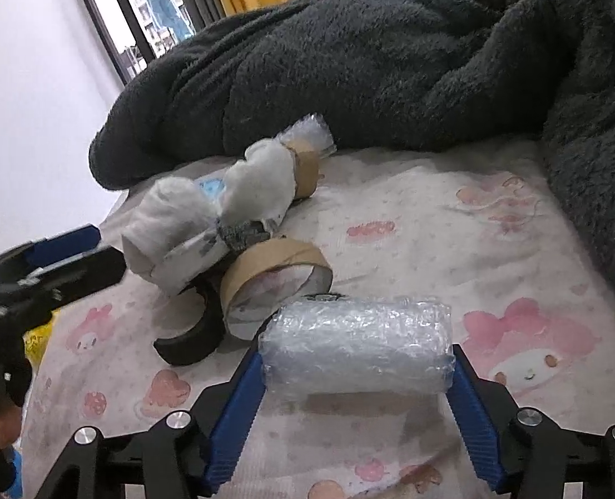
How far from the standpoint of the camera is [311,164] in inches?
9.27

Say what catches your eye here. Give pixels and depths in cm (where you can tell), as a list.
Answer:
- cardboard tape ring (277, 270)
- grey blanket (466, 54): 22.0 cm
- bed (410, 220): 18.8 cm
- bubble-wrap roll (360, 348): 10.4 cm

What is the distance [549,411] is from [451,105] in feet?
0.670

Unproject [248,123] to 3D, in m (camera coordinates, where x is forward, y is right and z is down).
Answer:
(0.331, -0.062, -0.128)

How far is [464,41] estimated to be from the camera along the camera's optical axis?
0.222 meters

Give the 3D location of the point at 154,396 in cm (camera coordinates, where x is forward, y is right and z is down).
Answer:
(15.5, -8.2, 7.5)

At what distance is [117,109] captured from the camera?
384mm

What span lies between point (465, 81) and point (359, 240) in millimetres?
139

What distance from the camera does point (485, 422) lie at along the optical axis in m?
0.067

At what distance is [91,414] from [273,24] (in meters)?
0.386

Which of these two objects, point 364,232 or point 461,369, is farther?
point 364,232

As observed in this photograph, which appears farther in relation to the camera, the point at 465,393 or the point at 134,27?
the point at 134,27

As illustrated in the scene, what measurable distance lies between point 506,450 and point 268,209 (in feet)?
0.592

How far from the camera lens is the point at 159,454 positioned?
0.197 ft

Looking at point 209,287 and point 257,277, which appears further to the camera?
point 209,287

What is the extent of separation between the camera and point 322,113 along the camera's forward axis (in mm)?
274

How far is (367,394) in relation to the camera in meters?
0.122

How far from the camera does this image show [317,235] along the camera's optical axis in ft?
0.687
